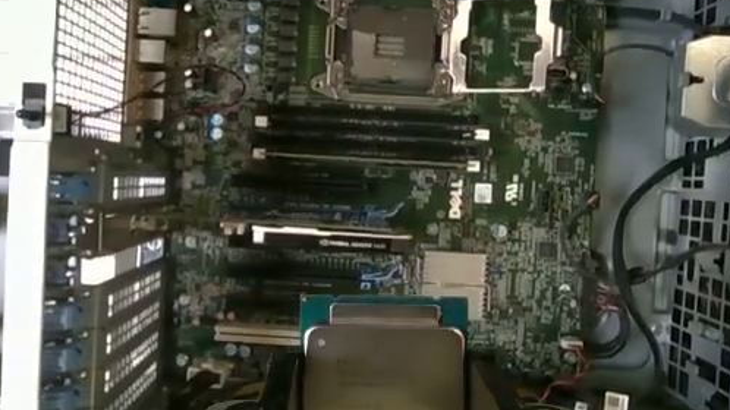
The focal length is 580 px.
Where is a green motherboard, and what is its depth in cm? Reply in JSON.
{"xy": [348, 163], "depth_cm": 38.9}
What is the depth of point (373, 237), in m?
0.321
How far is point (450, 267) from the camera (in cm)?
38.6
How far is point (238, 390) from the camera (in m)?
0.380
